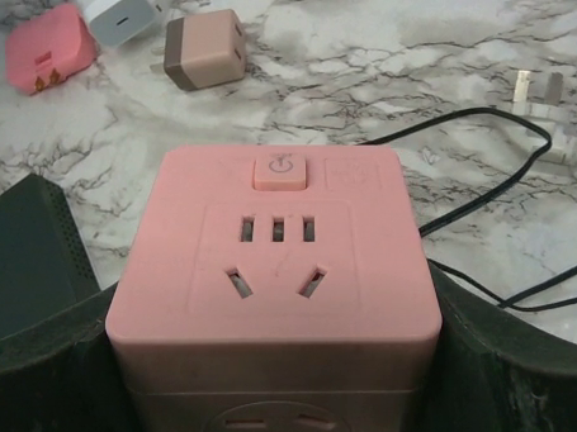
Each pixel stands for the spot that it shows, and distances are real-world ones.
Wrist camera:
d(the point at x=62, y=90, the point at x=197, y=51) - 12.7 centimeters
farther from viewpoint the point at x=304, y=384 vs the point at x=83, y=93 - the point at x=83, y=93
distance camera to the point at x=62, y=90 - 36.3 centimeters
